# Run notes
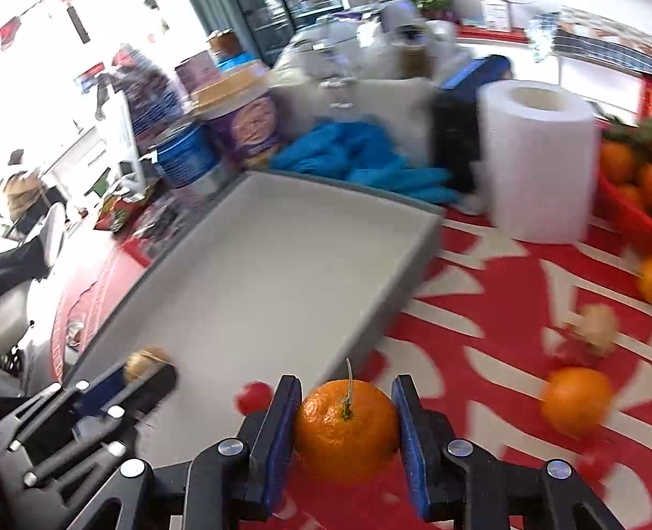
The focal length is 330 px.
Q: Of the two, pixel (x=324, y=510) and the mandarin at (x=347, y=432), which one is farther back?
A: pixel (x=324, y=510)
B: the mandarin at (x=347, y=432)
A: A
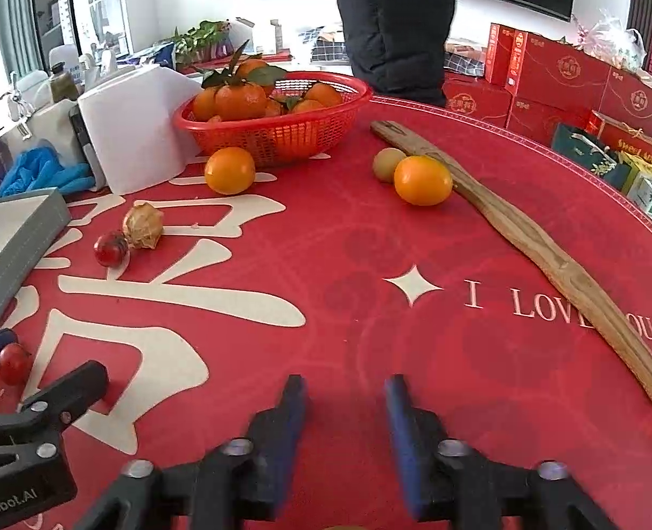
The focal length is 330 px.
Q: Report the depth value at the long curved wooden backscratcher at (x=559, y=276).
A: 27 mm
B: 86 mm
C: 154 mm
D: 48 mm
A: C
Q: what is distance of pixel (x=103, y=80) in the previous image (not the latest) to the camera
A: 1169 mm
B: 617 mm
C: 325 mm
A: C
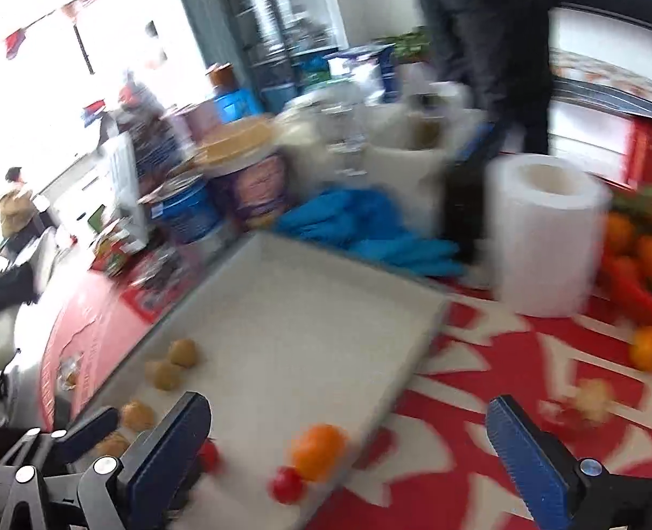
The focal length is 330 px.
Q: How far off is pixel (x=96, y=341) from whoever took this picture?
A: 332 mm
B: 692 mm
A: A
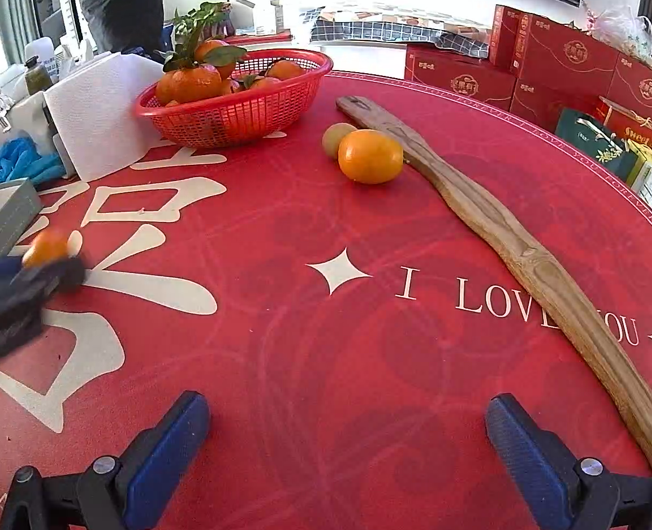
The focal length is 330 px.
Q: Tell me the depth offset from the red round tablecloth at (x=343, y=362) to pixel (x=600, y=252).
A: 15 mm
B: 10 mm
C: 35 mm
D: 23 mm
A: C
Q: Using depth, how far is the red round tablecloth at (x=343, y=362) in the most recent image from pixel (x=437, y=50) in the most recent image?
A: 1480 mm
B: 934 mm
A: A
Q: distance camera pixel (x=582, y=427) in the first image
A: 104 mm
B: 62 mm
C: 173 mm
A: A
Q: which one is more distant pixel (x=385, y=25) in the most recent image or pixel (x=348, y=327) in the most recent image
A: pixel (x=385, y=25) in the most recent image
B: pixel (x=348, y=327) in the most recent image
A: A
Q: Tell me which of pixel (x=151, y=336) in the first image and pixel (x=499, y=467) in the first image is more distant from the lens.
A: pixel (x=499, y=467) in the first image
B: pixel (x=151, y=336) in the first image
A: B
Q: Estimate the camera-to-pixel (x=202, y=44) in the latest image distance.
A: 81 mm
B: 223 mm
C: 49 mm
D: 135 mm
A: B
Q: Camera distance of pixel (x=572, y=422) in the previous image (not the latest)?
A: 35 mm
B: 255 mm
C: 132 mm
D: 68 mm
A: C
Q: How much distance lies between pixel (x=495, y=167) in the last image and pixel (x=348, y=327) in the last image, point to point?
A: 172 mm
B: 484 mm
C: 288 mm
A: A
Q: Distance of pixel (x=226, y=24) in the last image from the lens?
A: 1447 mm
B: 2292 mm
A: A
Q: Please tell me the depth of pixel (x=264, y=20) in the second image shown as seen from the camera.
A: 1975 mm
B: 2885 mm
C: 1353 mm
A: C
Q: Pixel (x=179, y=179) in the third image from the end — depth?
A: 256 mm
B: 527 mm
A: A
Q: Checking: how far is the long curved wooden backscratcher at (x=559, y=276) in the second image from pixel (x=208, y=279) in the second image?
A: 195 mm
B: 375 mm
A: A
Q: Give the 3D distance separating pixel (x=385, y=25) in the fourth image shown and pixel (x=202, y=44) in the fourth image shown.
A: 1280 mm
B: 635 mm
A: A
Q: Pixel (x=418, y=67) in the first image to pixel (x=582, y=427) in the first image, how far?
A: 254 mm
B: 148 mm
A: A
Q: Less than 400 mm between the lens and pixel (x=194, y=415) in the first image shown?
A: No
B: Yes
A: B
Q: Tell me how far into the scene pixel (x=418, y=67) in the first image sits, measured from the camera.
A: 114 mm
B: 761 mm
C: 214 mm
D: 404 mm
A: C
